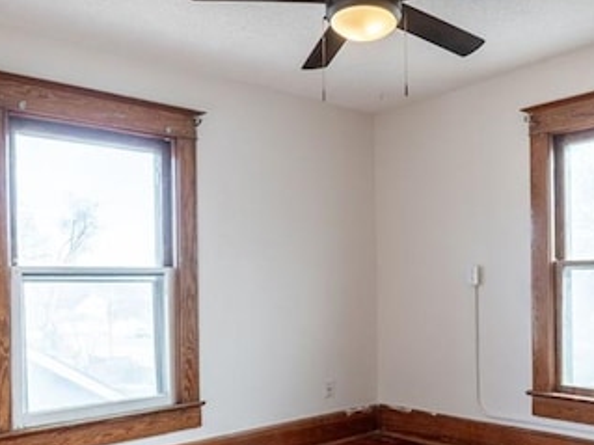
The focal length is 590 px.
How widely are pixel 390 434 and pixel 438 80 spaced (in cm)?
272

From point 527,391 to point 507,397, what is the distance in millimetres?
173

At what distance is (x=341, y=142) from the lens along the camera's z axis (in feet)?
15.6

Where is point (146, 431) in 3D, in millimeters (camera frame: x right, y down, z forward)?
(-895, 1261, 3573)

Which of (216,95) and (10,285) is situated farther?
(216,95)

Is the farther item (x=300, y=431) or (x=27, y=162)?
(x=300, y=431)

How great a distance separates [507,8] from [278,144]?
1.88 meters

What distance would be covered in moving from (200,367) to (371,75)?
2.22 meters

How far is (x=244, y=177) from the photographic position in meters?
4.20

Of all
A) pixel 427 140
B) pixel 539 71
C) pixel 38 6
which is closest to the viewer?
pixel 38 6

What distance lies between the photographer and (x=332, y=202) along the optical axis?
4.65m

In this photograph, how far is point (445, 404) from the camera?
165 inches

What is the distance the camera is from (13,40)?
3.44m

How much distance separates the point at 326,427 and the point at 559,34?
3067 millimetres

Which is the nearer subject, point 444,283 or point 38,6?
point 38,6

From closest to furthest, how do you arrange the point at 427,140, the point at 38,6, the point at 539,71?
the point at 38,6 → the point at 539,71 → the point at 427,140

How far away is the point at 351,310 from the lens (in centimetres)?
467

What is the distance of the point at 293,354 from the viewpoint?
4299 millimetres

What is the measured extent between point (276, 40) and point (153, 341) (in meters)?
1.95

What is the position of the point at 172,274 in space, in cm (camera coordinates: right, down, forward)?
(-77, 34, 382)

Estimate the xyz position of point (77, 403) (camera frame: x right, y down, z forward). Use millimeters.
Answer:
(-1228, 1032, 3426)

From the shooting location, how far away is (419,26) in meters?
2.64

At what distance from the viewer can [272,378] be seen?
13.7 feet
